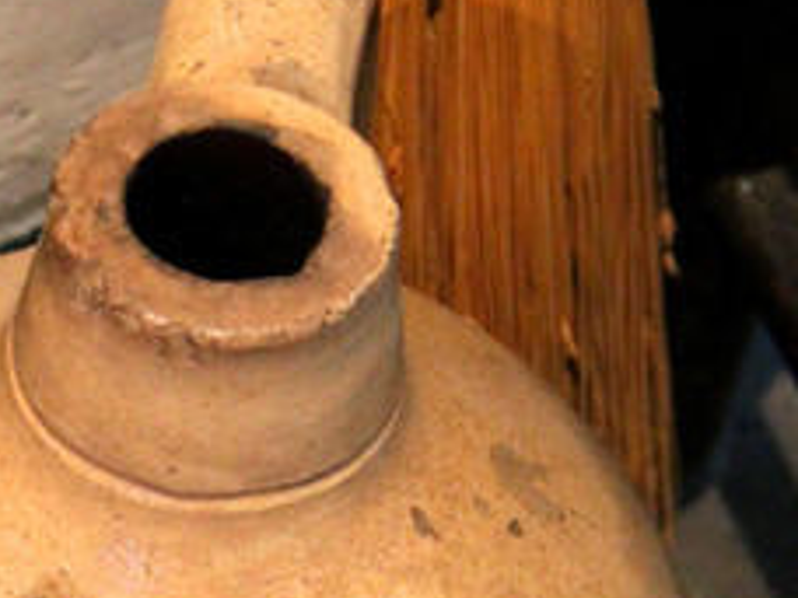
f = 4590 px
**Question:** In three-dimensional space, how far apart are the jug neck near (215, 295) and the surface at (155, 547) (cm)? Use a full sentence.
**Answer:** The actual distance between the jug neck near (215, 295) and the surface at (155, 547) is close to 5.5 cm.

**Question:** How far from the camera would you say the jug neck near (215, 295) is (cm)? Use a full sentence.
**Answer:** The estimated depth of the jug neck near (215, 295) from the camera is 86.3 cm.

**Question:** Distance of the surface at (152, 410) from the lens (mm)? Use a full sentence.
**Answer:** The depth of the surface at (152, 410) is 874 mm.

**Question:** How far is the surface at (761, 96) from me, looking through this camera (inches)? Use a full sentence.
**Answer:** Looking through the camera, the surface at (761, 96) is about 50.0 in away.

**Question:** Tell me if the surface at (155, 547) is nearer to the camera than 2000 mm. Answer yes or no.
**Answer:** Yes

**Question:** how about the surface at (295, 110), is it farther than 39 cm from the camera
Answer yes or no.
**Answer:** Yes

